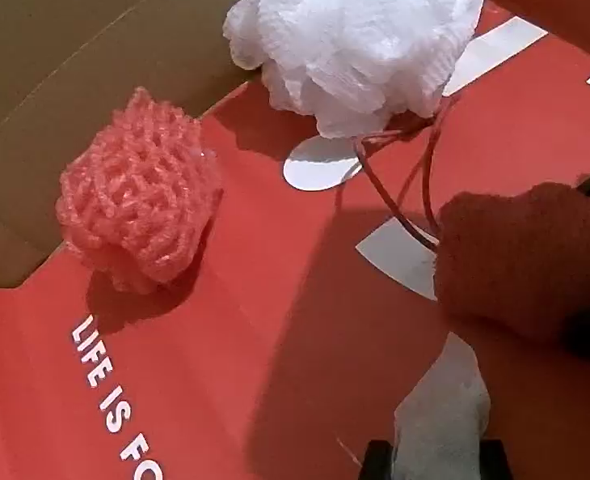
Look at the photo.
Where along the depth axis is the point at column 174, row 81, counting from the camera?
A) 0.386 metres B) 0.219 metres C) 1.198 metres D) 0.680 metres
B
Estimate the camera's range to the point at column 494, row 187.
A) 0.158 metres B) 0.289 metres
A
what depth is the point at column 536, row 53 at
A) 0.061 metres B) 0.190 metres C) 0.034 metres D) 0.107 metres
B
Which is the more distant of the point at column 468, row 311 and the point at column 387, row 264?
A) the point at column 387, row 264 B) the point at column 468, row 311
A
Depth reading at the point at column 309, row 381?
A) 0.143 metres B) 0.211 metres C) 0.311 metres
A
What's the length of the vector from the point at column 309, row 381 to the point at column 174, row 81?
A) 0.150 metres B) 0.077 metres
A
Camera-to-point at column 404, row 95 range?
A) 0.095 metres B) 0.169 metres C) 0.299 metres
B
